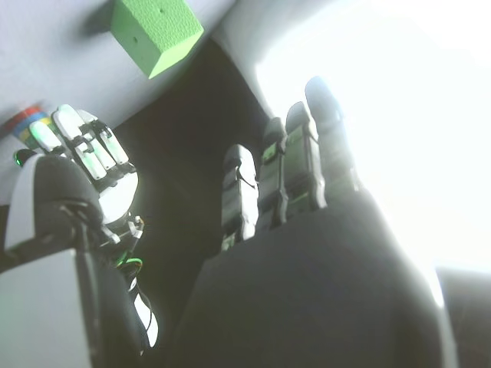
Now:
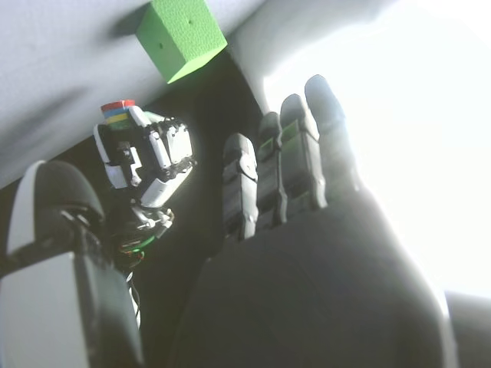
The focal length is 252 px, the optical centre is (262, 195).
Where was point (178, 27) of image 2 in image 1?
[149, 18]
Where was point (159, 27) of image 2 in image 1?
[130, 20]
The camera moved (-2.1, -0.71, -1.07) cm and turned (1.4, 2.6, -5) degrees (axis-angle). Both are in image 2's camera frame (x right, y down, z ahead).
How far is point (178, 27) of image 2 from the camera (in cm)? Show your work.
Same point in image 1: (149, 18)
Lens distortion: small
With the camera's turn undone = (149, 18) rotated by (-1.4, -2.6, 5) degrees = (153, 14)
Disparity in x = 153 − 178 = -25 px
Pixels from centre = 153 − 262 = -109 px
Depth = (focal length × move right − pixels from centre × move ahead) ÷ disparity = (252 × (-2.1) − (-109) × (-1.07)) ÷ (-25) = (-529.2 − 116.63) ÷ (-25) = -645.83 ÷ (-25) = 25.8 cm
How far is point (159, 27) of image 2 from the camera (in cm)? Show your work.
Same point in image 1: (130, 20)
Lens distortion: small
With the camera's turn undone = (130, 20) rotated by (-1.4, -2.6, 5) degrees = (133, 14)
Disparity in x = 133 − 159 = -26 px
Pixels from centre = 133 − 262 = -129 px
Depth = (focal length × move right − pixels from centre × move ahead) ÷ disparity = (252 × (-2.1) − (-129) × (-1.07)) ÷ (-26) = (-529.2 − 138.03) ÷ (-26) = -667.23 ÷ (-26) = 25.7 cm
